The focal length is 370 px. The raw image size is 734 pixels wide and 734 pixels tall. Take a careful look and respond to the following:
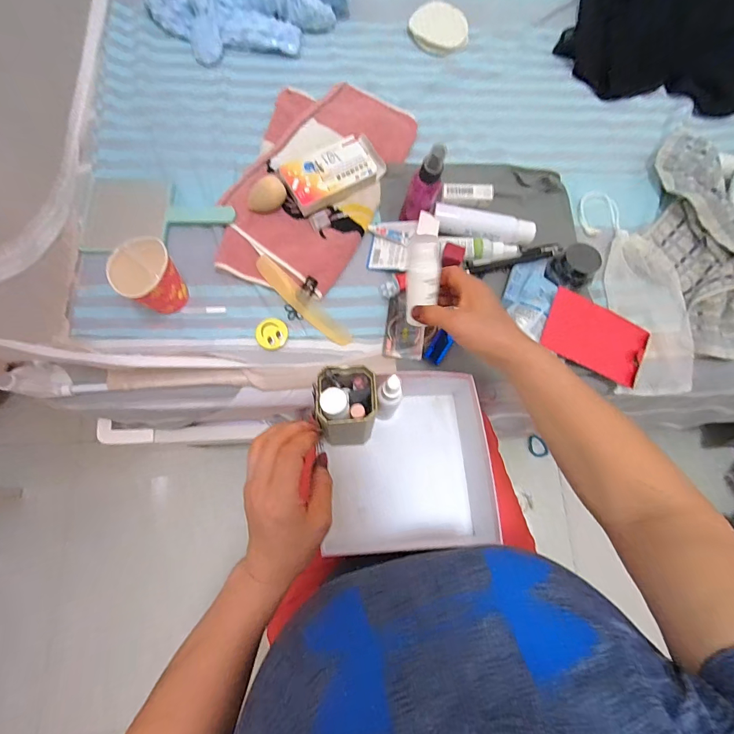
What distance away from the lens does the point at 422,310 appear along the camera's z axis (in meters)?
0.41

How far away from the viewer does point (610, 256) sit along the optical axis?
1.828ft

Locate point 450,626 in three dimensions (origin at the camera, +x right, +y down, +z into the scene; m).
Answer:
(0.055, 0.172, 0.247)

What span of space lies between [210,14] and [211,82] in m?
0.10

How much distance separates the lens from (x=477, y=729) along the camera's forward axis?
0.19m

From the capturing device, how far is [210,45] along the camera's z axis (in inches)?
23.52

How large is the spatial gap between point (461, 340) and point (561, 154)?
0.47 metres

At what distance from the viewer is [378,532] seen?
0.48 meters

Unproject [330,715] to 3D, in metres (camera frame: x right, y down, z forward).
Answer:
(-0.021, 0.203, 0.217)

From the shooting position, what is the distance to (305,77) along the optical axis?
1.995 ft

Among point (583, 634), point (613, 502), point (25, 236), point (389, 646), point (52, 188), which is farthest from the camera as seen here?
point (52, 188)

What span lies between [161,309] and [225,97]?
364mm

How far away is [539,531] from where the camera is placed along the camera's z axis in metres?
0.90

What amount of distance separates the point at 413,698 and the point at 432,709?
0.041 ft

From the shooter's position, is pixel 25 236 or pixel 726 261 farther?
pixel 726 261

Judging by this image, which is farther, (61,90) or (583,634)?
(61,90)

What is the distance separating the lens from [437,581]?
0.28 metres

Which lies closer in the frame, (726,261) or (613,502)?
(613,502)

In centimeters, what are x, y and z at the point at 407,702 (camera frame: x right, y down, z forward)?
(2.4, 19.3, 21.5)

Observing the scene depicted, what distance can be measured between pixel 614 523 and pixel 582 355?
10.85 inches

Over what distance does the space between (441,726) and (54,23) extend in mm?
969

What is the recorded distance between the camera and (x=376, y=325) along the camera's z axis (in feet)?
1.72

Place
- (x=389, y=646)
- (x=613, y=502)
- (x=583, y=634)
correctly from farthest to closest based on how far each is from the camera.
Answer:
(x=613, y=502) > (x=389, y=646) > (x=583, y=634)
